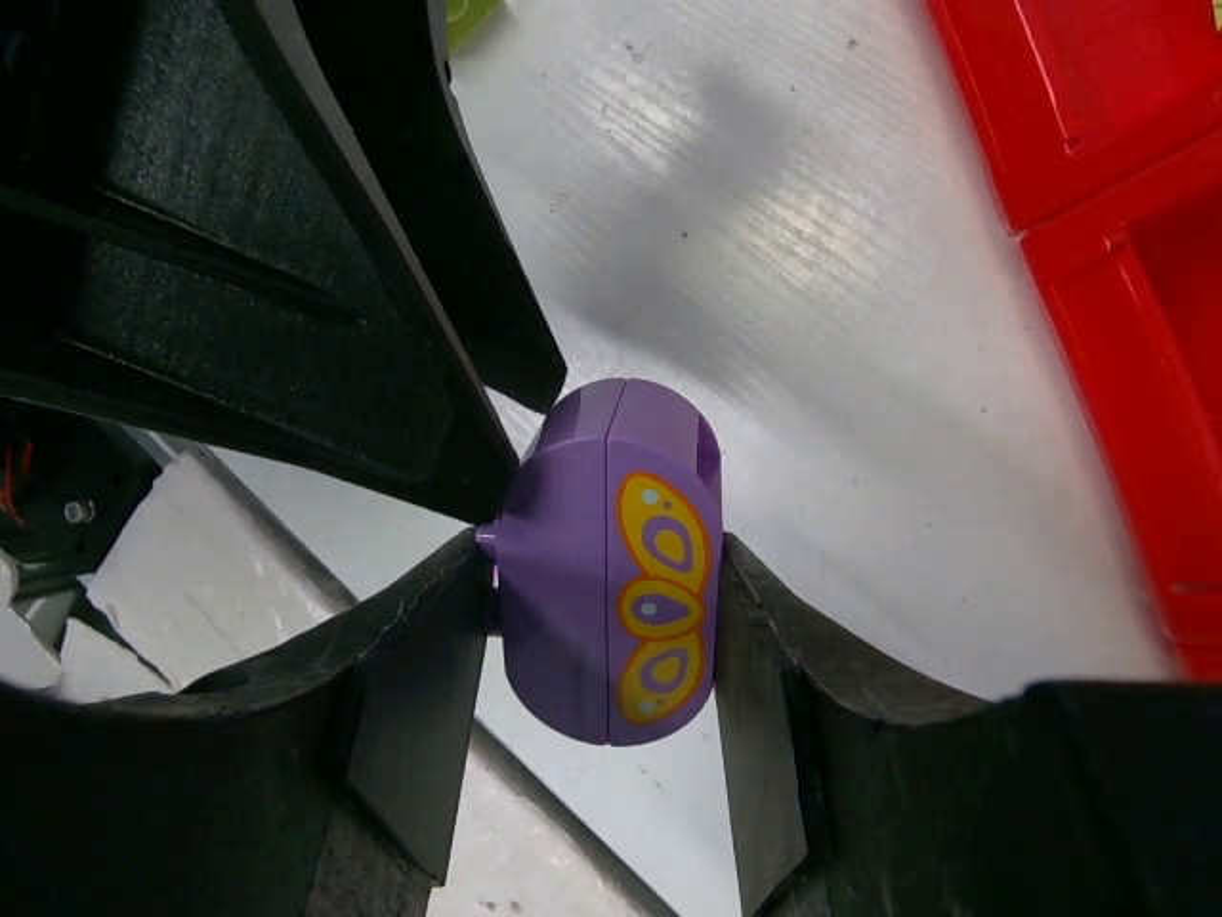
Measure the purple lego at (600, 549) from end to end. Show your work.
Real span: about 6.8 cm
Edges: (600, 381), (600, 744)
Apparent span = 744 - 381 = 363 px
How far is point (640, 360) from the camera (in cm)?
27.5
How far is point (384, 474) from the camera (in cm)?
11.1
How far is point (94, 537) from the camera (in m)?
0.350
